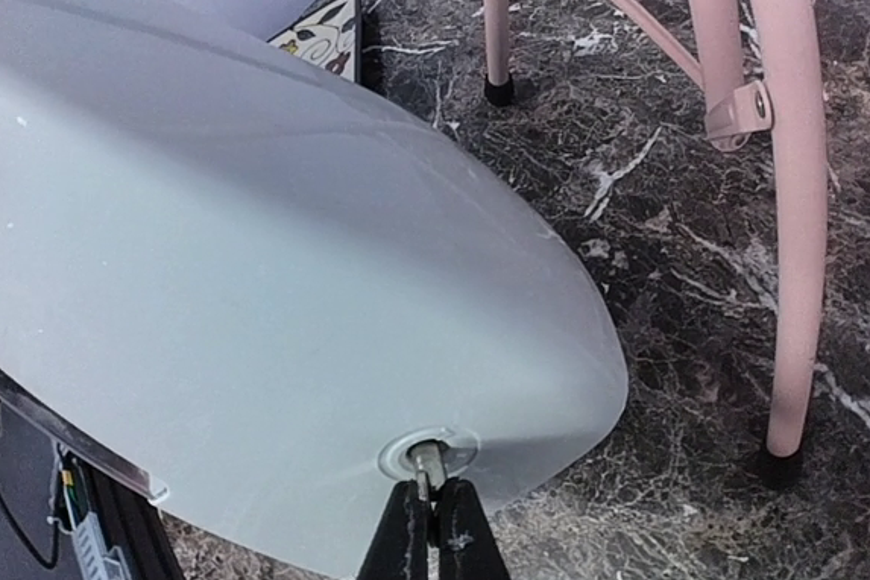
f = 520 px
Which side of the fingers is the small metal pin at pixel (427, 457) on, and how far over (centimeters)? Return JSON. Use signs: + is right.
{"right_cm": -0.1}
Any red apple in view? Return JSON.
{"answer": false}
